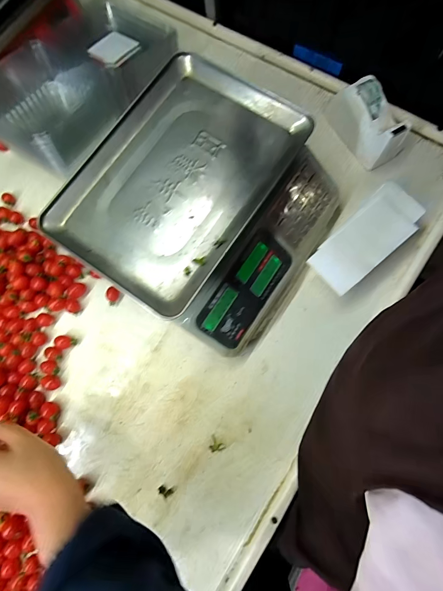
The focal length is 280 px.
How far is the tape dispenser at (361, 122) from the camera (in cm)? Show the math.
Edges: (343, 88), (392, 159)
Physical size ≈ 14.9 cm
Size in the image = √((392 − 343)² + (159 − 88)²) = 86 px
Distance = focal length × physical size ÷ size in the image = 280 × 14.9 ÷ 86 = 48.5 cm
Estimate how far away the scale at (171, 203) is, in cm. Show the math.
Edges: (100, 143), (299, 278)
Physical size ≈ 37.3 cm
Size in the image = √((299 − 100)² + (278 − 143)²) = 240 px
Distance = focal length × physical size ÷ size in the image = 280 × 37.3 ÷ 240 = 43.5 cm
